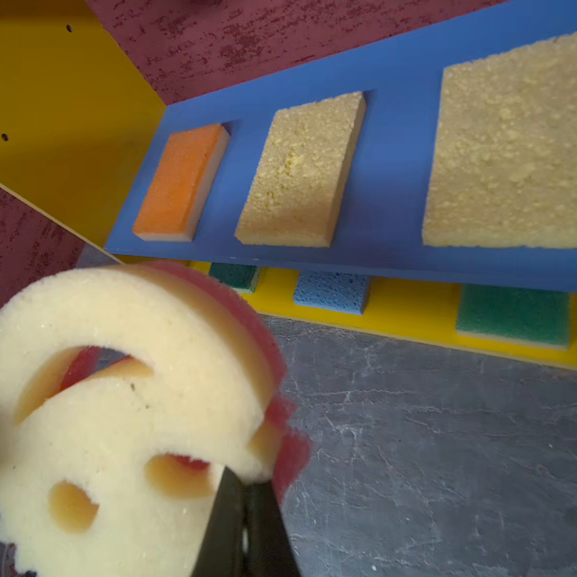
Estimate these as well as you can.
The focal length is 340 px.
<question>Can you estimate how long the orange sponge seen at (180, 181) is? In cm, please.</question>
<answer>About 11.8 cm.</answer>
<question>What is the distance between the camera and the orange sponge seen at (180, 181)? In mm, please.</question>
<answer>About 324 mm.</answer>
